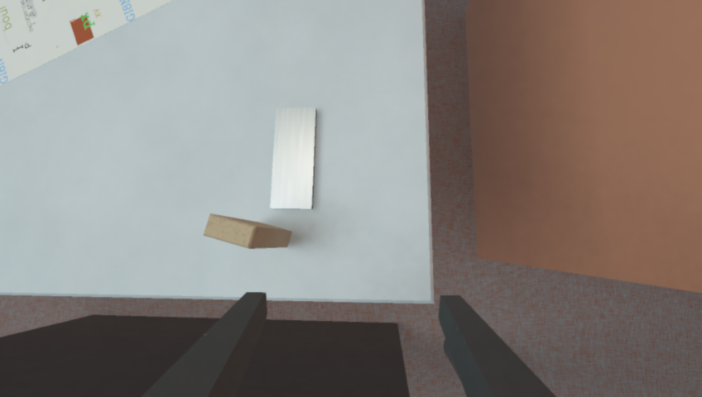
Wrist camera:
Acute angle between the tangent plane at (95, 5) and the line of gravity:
90 deg
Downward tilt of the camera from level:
80 deg
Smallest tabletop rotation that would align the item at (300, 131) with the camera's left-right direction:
89 deg
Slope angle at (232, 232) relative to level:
0 deg
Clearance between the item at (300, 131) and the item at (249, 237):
1.0 cm
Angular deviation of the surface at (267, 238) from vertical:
0 deg
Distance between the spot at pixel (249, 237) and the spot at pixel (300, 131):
8.8 cm
